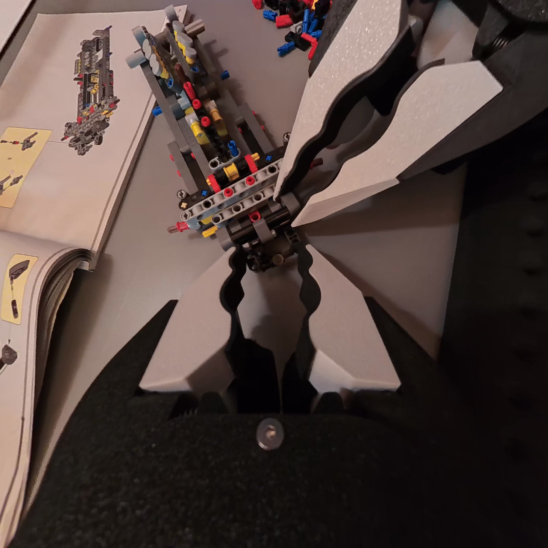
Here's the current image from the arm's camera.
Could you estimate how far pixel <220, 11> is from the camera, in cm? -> 22.6
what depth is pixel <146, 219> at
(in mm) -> 186
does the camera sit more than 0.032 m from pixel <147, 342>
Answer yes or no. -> yes
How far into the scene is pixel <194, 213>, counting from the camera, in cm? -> 15.2
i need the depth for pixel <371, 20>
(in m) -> 0.092
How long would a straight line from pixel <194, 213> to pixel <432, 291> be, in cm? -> 15.9
